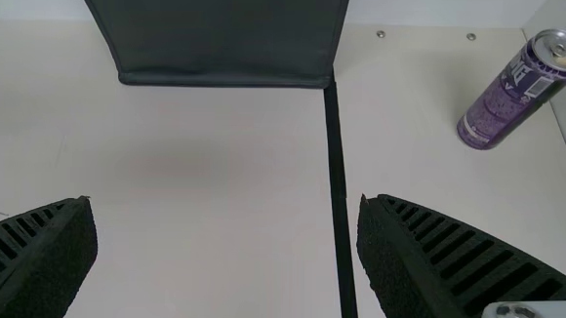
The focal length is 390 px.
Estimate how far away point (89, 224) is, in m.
0.110
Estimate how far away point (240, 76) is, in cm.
52.6
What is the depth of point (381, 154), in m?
0.495
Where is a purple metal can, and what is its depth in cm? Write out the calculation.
Location: (507, 99)
Endpoints: (500, 73), (538, 107)
Span in the image = sqrt((538 - 500)**2 + (107 - 73)**2) = 51 px
Physical span ~ 5.4 cm
Depth = focal length * physical span / span in the image = 390 * 5.4 / 51 = 41.3 cm
